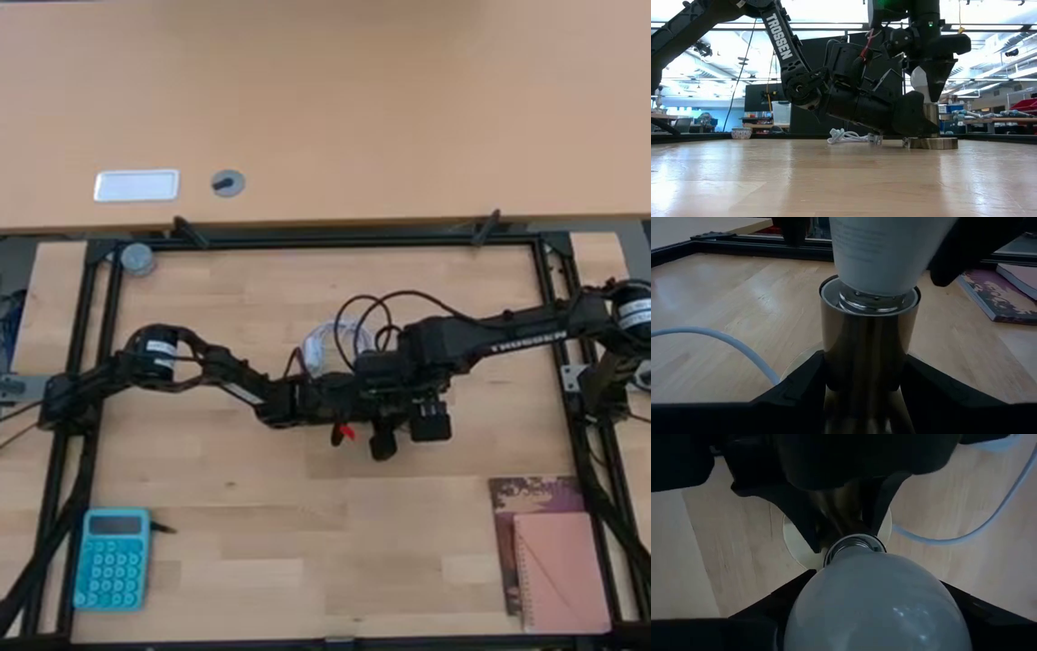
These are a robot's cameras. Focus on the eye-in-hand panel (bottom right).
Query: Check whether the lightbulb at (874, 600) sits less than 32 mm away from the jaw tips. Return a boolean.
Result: false
